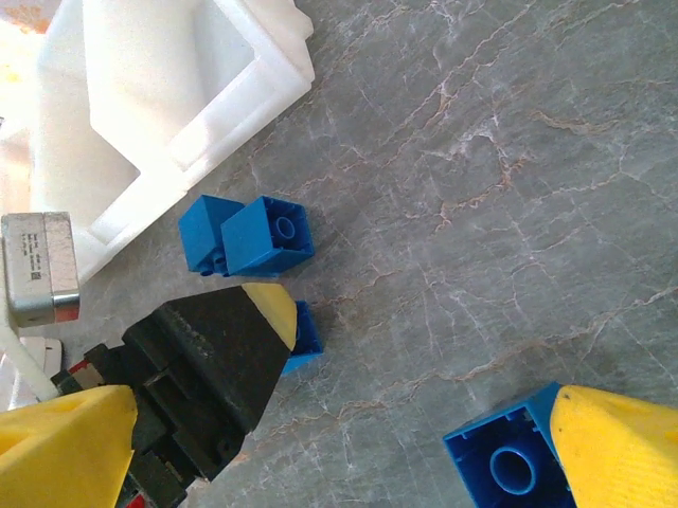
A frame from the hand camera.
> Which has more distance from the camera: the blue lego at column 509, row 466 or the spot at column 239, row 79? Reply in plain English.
The spot at column 239, row 79 is deeper.
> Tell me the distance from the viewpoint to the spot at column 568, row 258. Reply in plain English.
Somewhere near 153 millimeters.
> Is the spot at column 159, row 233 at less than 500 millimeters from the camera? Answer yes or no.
yes
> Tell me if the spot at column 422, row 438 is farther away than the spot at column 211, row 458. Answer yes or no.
yes
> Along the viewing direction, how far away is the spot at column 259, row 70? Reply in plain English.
Its depth is about 211 millimeters.
